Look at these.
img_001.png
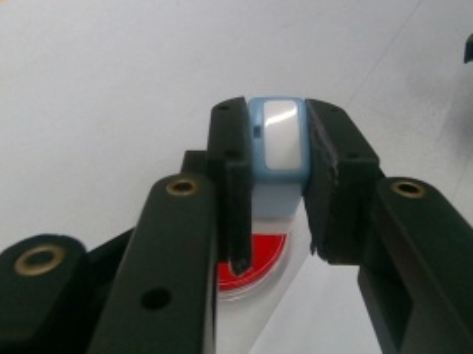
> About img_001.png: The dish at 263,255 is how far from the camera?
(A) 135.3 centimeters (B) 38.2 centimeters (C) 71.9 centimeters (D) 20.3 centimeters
(D) 20.3 centimeters
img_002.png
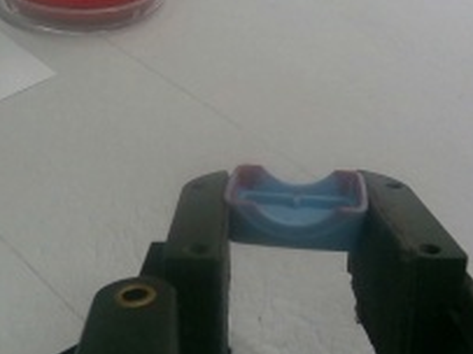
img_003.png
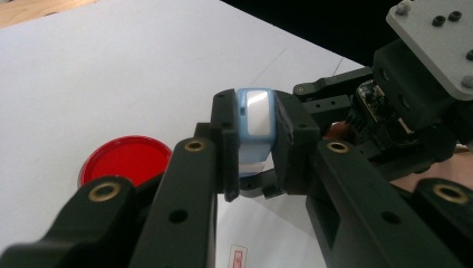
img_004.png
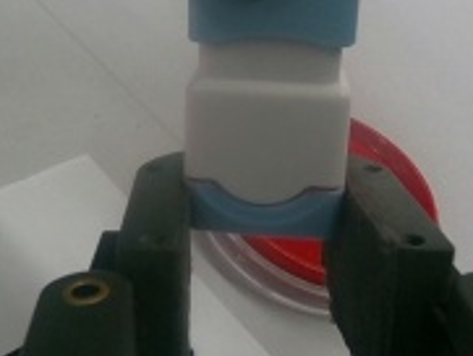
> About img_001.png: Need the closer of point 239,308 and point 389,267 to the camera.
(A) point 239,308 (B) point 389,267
(B) point 389,267
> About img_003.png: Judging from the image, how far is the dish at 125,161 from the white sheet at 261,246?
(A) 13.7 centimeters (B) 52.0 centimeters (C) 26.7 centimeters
(A) 13.7 centimeters
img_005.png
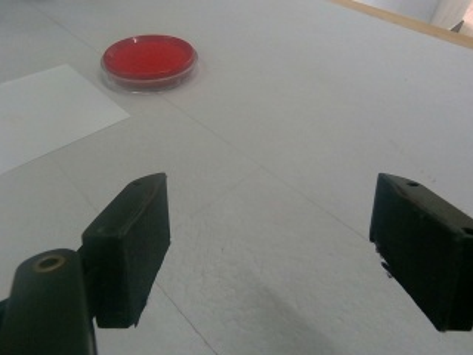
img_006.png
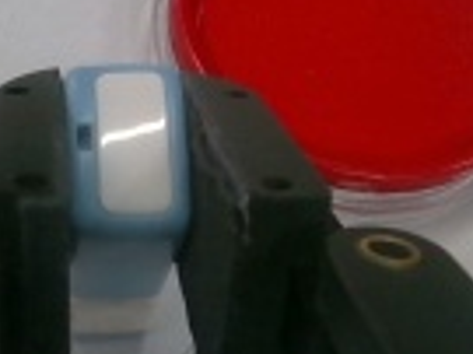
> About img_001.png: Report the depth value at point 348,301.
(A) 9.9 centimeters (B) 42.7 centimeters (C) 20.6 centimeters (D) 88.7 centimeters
(C) 20.6 centimeters
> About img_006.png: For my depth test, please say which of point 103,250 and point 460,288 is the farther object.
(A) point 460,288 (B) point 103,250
(B) point 103,250
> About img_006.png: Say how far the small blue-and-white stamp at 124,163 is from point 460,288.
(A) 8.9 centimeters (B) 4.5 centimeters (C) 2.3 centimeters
(B) 4.5 centimeters
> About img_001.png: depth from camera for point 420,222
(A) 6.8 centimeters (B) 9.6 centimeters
(A) 6.8 centimeters
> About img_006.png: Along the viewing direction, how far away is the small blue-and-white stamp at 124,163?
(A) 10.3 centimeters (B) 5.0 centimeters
(A) 10.3 centimeters
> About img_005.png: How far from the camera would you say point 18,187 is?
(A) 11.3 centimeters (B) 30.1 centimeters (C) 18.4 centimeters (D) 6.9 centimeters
(C) 18.4 centimeters
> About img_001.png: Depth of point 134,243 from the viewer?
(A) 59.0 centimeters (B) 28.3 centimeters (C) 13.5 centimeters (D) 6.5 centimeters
(D) 6.5 centimeters
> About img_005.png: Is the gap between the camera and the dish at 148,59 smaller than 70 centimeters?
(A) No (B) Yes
(B) Yes
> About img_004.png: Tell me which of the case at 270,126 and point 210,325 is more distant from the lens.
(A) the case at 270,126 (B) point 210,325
(B) point 210,325
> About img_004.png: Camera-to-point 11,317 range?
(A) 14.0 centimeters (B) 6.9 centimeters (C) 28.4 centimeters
(A) 14.0 centimeters
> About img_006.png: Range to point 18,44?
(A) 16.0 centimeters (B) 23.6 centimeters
(A) 16.0 centimeters
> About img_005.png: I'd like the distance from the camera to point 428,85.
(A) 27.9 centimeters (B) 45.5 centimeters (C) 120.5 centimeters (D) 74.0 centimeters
(A) 27.9 centimeters
